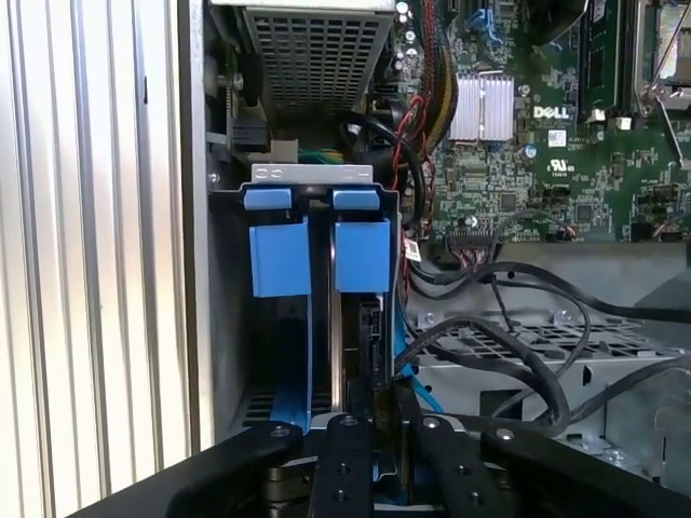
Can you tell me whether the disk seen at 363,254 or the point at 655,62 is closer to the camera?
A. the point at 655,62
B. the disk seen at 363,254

B.

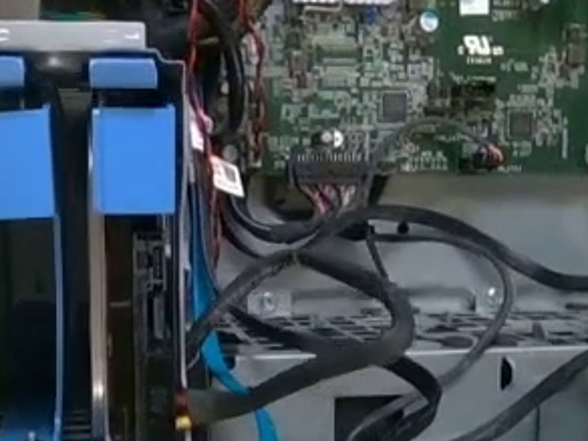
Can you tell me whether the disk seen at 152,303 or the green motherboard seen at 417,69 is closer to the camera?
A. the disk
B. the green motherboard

A.

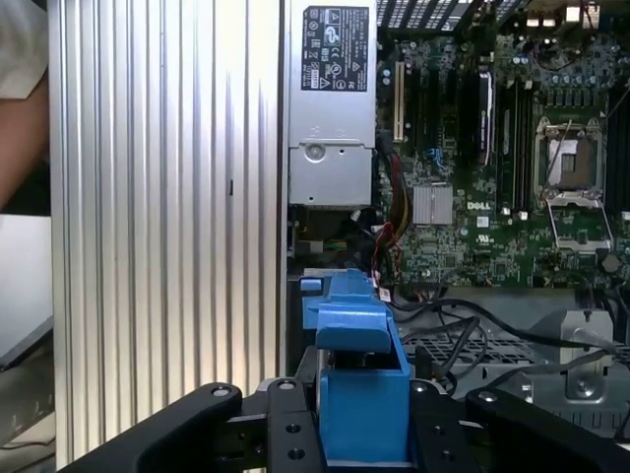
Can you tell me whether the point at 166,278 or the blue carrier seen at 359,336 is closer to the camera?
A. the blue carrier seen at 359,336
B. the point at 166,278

A.

